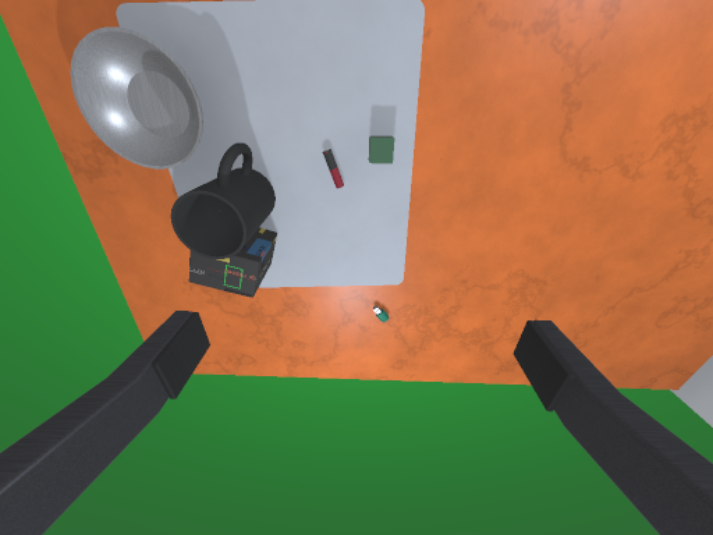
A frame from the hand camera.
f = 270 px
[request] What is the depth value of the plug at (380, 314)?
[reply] 0.428m
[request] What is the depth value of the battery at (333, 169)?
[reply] 0.322m
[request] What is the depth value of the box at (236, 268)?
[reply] 0.302m
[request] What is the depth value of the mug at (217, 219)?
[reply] 0.319m
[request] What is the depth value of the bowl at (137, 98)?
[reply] 0.290m
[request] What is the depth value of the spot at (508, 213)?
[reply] 0.362m
